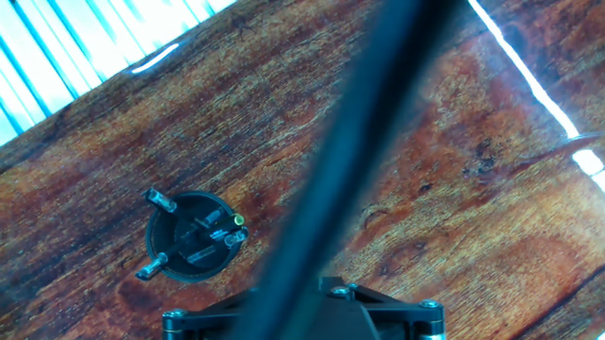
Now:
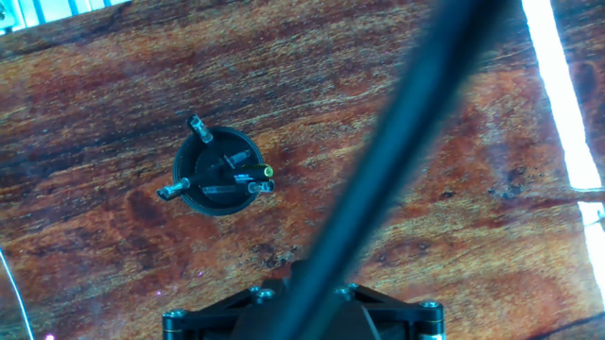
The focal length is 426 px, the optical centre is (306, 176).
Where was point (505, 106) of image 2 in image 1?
[449, 88]
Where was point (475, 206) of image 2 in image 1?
[456, 190]
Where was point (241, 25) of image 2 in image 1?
[179, 93]
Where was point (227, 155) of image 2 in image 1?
[198, 218]
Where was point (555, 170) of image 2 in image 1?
[519, 131]
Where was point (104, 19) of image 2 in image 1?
[48, 129]
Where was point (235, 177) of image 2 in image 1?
[211, 235]
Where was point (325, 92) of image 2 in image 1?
[277, 128]
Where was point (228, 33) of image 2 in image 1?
[168, 104]
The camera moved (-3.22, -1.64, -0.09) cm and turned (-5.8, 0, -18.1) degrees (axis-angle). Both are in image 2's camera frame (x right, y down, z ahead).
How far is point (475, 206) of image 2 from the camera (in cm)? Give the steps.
In image 1: (456, 190)
Lens distortion: small
Without the rotation = (456, 190) rotated by (5.8, 0, 18.1) degrees = (450, 193)
Shift in x = 450 - 475 = -25 px
Pixels from centre = 450 - 306 = 144 px
Depth = (focal length * move right - pixels from centre * move ahead) / shift = (426 * (-3.22) - 144 * (-0.09)) / (-25) = (-1371.72 - (-12.96)) / (-25) = -1358.76 / (-25) = 54.4 cm
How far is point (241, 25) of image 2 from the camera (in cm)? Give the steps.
In image 1: (179, 93)
Lens distortion: small
Without the rotation = (179, 93) rotated by (5.8, 0, 18.1) degrees = (215, 11)
Shift in x = 215 - 241 = -26 px
Pixels from centre = 215 - 306 = -91 px
Depth = (focal length * move right - pixels from centre * move ahead) / shift = (426 * (-3.22) - (-91) * (-0.09)) / (-26) = (-1371.72 - 8.19) / (-26) = -1379.91 / (-26) = 53.1 cm
